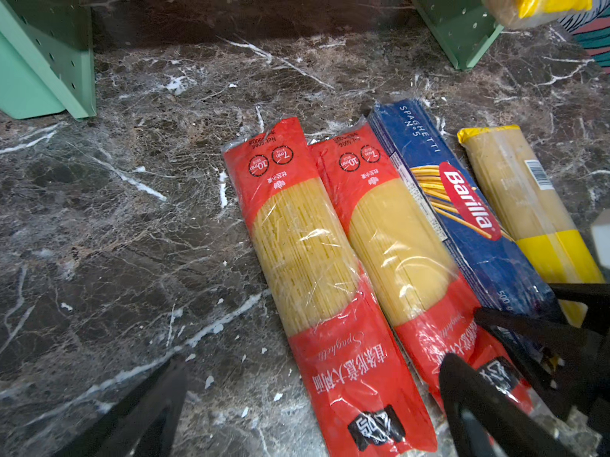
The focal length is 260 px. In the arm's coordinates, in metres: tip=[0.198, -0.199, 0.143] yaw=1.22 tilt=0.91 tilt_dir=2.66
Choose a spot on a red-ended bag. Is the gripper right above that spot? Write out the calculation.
Red-ended bag: at (370, 411)
Going straight down, the gripper lands at: (281, 357)
Offset right in the picture ≈ 0.060 m
Offset up in the picture ≈ -0.031 m
Picture right, in the arm's axes = (cos(yaw), sin(yaw)) = (cos(1.22), sin(1.22)) = (0.344, 0.939)
Picture up, in the arm's axes = (-sin(yaw), cos(yaw)) = (-0.939, 0.344)
Move = offset right × picture right + offset up × picture up = 0.060 × (0.344, 0.939) + (-0.031) × (-0.939, 0.344) = (0.050, 0.046) m
Goal = tip + move = (0.198, -0.199) + (0.050, 0.046) = (0.248, -0.153) m
Distance to move = √(0.050² + 0.046²) = 0.068 m
Lined up (within 0.02 m)? 0.068 ≥ 0.02, so no
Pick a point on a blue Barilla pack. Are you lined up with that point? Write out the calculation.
Blue Barilla pack: at (505, 281)
Going straight down, the gripper lands at: (281, 357)
Offset right in the picture ≈ 0.191 m
Offset up in the picture ≈ 0.055 m
Picture right, in the arm's axes = (cos(yaw), sin(yaw)) = (cos(1.22), sin(1.22)) = (0.344, 0.939)
Picture up, in the arm's axes = (-sin(yaw), cos(yaw)) = (-0.939, 0.344)
Move = offset right × picture right + offset up × picture up = 0.191 × (0.344, 0.939) + 0.055 × (-0.939, 0.344) = (0.014, 0.198) m
Goal = tip + move = (0.198, -0.199) + (0.014, 0.198) = (0.212, -0.001) m
Distance to move = √(0.014² + 0.198²) = 0.198 m
Lined up (within 0.02 m)? 0.198 ≥ 0.02, so no
